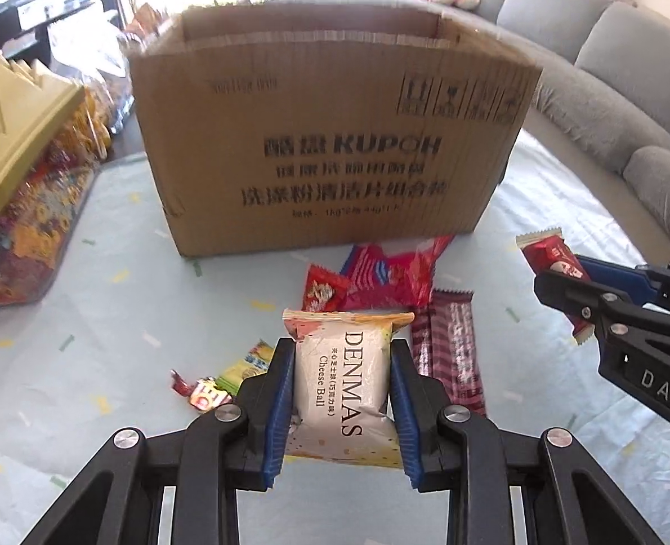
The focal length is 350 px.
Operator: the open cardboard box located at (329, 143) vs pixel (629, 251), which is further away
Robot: Pixel (629, 251).
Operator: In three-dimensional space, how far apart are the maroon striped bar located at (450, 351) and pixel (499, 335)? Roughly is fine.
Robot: Roughly 5 cm.
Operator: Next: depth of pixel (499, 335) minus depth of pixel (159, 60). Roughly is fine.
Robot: Roughly 9 cm.
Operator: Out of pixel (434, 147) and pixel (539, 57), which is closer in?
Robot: Pixel (434, 147).
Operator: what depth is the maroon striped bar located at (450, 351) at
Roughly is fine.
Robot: Roughly 19 cm.
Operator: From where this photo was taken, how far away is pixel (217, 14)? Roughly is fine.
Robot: Roughly 21 cm.
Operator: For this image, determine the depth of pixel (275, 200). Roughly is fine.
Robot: Roughly 21 cm.
